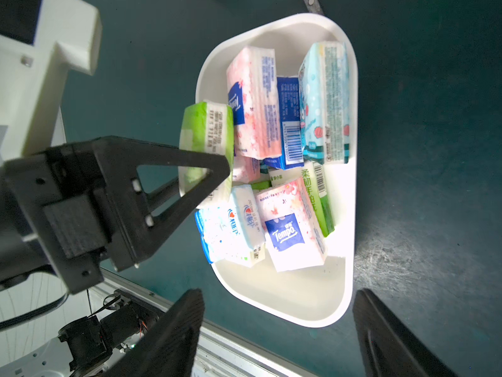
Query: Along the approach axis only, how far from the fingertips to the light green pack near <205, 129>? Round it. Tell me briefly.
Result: 0.11 meters more.
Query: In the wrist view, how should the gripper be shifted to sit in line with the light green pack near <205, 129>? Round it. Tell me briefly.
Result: Approximately 0.06 meters to the left and 0.05 meters up.
